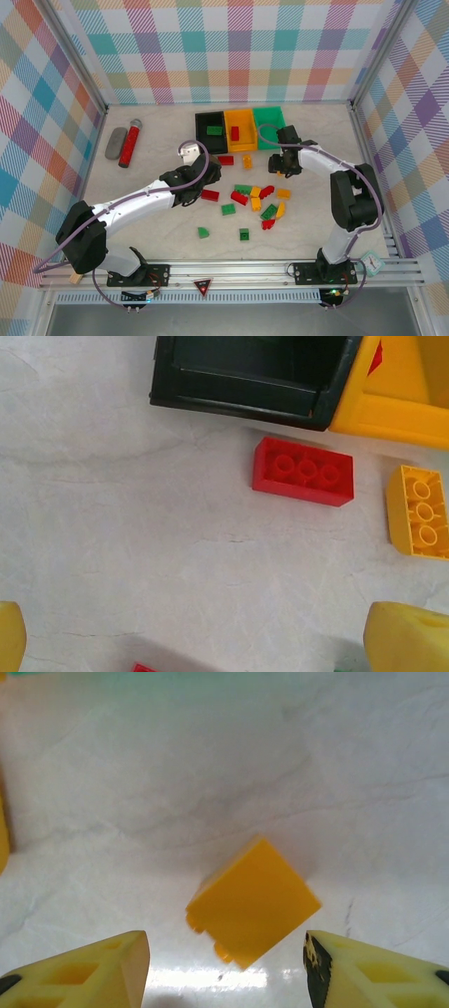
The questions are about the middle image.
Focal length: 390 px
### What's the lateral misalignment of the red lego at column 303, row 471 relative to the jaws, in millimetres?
right: 74

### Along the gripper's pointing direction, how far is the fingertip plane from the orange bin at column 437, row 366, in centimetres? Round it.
26

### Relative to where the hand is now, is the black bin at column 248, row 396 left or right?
right

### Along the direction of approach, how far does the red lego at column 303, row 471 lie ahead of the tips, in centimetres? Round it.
17

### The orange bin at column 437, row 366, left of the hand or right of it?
right

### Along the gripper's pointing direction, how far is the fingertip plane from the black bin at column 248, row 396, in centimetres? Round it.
18

